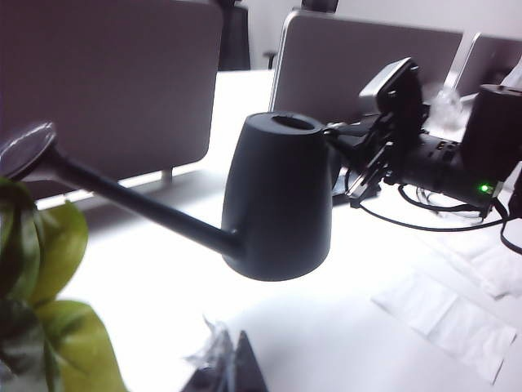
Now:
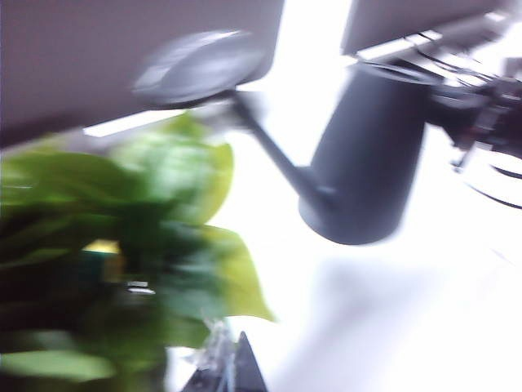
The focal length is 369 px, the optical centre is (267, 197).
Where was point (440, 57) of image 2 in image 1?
hidden
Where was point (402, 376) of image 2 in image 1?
out of view
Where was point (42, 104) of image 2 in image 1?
out of view
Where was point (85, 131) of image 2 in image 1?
hidden
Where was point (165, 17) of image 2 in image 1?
[97, 104]
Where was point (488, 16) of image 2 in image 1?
hidden
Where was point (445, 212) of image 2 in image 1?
[374, 292]
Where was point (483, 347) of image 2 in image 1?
out of view
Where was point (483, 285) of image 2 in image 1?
[411, 368]
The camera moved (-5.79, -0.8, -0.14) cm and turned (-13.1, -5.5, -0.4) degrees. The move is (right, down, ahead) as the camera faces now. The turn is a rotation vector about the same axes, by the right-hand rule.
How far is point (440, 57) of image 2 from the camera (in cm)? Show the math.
Match in image 1: hidden, so can't triangulate
Estimated depth ≈ 109.5 cm
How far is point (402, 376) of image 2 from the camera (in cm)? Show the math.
Match in image 1: out of view, so can't triangulate
Estimated depth ≈ 39.9 cm
